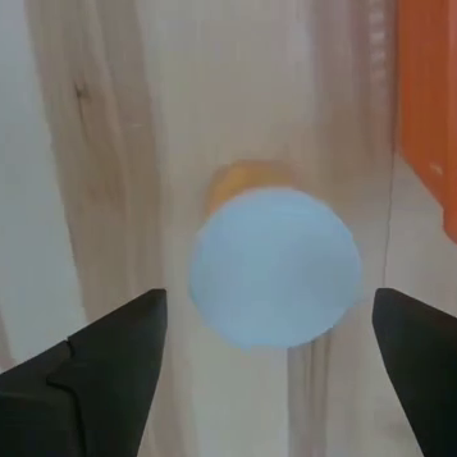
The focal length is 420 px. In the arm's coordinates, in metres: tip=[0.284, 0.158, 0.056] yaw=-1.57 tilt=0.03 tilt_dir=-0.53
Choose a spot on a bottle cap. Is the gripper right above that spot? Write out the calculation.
Bottle cap: at (274, 266)
Going straight down, the gripper lands at: (272, 302)
Offset right in the image ≈ 0.000 m
Offset up in the image ≈ 0.011 m
Image right, in the arm's axes = (cos(yaw), sin(yaw)) = (cos(-1.57), sin(-1.57)) = (0.001, -1.000)
Image up, in the arm's axes = (-sin(yaw), cos(yaw)) = (1.000, 0.001)
Move = offset right * image right + offset up * image up = 0.000 * (0.001, -1.000) + 0.011 * (1.000, 0.001) = (0.011, 0.000) m
Target = tip + move = (0.284, 0.158) + (0.011, 0.000) = (0.295, 0.158) m
Length of the move = sqrt(0.011^2 + 0.000^2) = 0.011 m
Lined up (within 0.02 m)? 0.011 < 0.02, so yes
